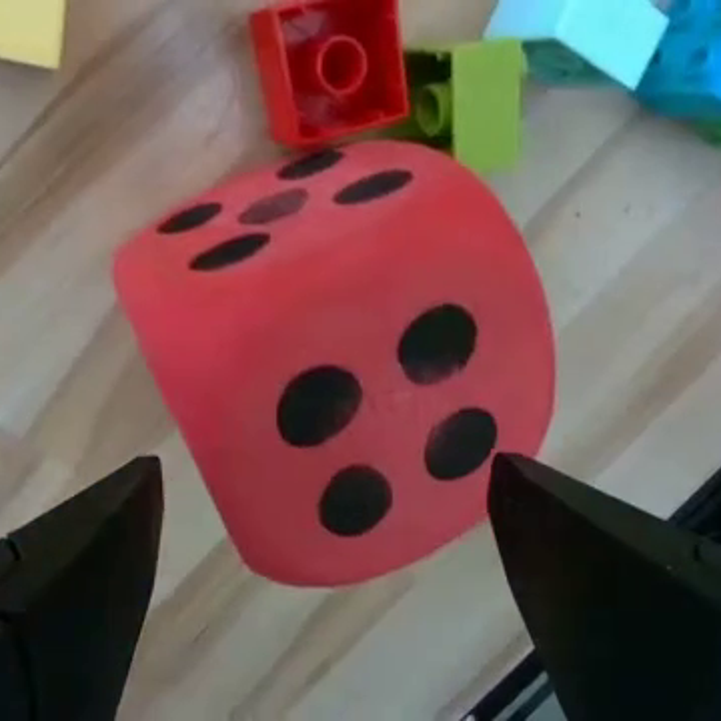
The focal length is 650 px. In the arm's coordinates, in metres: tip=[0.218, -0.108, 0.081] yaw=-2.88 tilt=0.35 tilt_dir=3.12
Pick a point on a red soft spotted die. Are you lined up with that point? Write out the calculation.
Red soft spotted die: at (331, 291)
Where the gripper would land: (308, 448)
Error right in the picture ~ 0.004 m
Error up in the picture ~ 0.028 m
Picture right, in the arm's axes = (cos(yaw), sin(yaw)) = (cos(-2.88), sin(-2.88)) = (-0.966, -0.259)
Picture up, in the arm's axes = (-sin(yaw), cos(yaw)) = (0.259, -0.966)
Move = error right * picture right + error up * picture up = 0.004 * (-0.966, -0.259) + 0.028 * (0.259, -0.966) = (0.003, -0.028) m
Target = tip + move = (0.218, -0.108) + (0.003, -0.028) = (0.221, -0.136) m
Distance to move = sqrt(0.003**2 + (-0.028)**2) = 0.028 m
Lined up (within 0.02 m)? 0.028 >= 0.02, so no
